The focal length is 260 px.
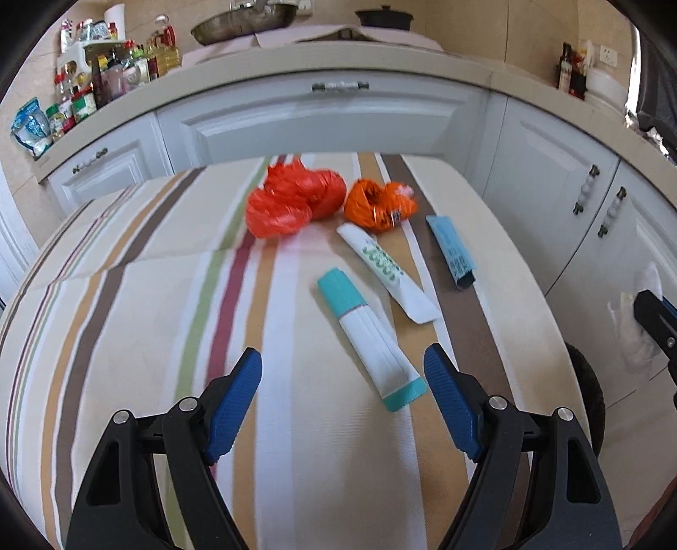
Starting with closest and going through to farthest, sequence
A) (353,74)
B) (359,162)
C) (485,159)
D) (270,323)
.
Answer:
1. (270,323)
2. (359,162)
3. (353,74)
4. (485,159)

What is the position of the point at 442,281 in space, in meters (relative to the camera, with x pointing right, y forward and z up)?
(0.068, 0.168, 0.001)

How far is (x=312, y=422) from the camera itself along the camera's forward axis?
110 millimetres

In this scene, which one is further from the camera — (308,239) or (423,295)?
(308,239)

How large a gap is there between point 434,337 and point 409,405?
0.141 ft

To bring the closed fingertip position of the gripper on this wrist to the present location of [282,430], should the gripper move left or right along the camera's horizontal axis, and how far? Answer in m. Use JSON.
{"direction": "left", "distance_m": 0.028}

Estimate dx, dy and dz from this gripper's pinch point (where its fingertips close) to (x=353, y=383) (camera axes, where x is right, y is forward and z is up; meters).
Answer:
(0.006, -0.007, -0.015)

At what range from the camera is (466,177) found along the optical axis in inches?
26.62

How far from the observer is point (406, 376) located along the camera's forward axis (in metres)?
0.121

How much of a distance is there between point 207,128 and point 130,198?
233 mm

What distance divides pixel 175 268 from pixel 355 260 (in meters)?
0.144

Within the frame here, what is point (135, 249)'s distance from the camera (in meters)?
0.201

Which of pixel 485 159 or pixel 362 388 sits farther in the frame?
pixel 485 159

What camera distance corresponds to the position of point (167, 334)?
140 millimetres

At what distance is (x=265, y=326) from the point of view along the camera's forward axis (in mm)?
146

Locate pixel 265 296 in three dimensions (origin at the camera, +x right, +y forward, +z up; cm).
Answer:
(-4.8, 16.1, -0.8)

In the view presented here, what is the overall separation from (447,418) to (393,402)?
0.036 metres

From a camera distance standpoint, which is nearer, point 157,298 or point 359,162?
point 157,298

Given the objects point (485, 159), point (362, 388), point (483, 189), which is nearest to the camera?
point (362, 388)

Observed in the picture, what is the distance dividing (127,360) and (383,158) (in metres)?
0.351

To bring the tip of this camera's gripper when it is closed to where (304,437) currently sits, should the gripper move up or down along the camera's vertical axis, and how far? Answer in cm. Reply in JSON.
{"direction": "down", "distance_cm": 3.7}

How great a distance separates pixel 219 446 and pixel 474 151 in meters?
0.811

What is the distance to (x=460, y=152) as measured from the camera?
1.982ft

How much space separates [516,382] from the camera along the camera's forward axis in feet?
0.382

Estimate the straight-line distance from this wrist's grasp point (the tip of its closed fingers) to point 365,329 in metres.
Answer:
0.017

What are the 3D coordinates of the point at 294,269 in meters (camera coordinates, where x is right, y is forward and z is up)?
(-0.032, 0.176, 0.010)

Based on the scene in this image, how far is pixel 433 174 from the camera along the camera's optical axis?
0.930ft
